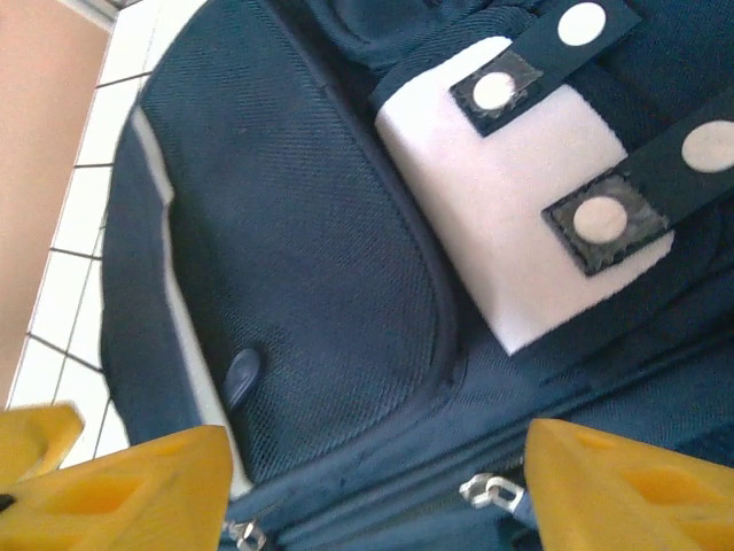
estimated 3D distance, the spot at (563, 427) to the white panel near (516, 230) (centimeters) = 8
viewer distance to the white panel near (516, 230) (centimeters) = 14
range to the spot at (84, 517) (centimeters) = 6
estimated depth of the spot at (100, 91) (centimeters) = 53
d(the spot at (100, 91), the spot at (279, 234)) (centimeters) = 49
